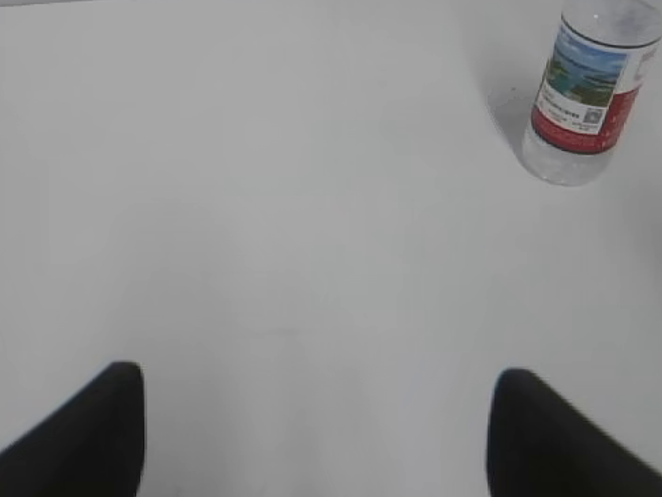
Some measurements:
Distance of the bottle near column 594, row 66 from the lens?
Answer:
The z-distance from the camera to the bottle near column 594, row 66 is 16.7in.
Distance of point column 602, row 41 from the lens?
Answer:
The z-distance from the camera to point column 602, row 41 is 16.3in.
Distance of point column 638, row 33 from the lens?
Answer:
The z-distance from the camera to point column 638, row 33 is 15.9in.
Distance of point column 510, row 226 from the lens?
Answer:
The z-distance from the camera to point column 510, row 226 is 19.1in.
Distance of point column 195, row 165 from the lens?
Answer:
The z-distance from the camera to point column 195, row 165 is 20.8in.
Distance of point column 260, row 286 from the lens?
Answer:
The z-distance from the camera to point column 260, row 286 is 17.7in.
